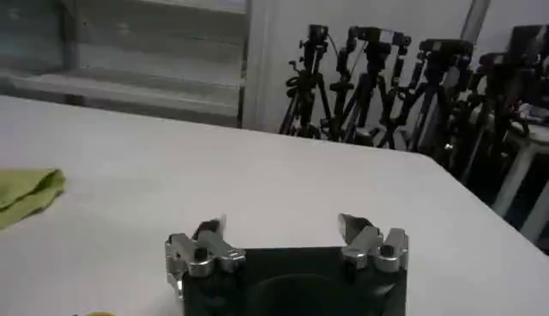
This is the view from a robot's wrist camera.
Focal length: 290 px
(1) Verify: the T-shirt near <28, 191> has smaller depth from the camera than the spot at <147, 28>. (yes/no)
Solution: Yes.
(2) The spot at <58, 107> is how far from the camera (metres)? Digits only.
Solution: 0.639
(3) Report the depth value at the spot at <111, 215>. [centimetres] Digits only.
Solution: 32.1
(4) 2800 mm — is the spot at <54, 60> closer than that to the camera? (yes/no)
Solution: Yes.
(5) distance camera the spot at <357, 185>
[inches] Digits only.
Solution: 18.5
